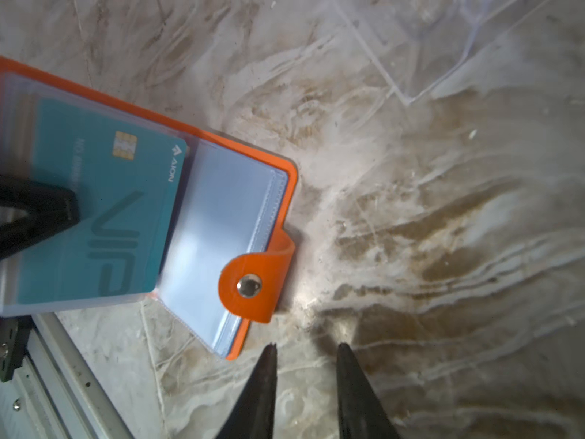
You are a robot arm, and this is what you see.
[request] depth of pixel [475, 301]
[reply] 3.2 inches
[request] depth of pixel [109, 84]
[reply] 8.2 inches
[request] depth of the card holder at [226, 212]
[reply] 5.2 inches
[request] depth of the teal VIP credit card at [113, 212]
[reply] 5.0 inches
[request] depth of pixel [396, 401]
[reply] 3.7 inches
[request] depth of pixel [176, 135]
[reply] 5.3 inches
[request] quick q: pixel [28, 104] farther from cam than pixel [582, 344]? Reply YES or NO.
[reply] YES
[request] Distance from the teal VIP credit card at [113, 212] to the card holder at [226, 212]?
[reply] 2.1 inches
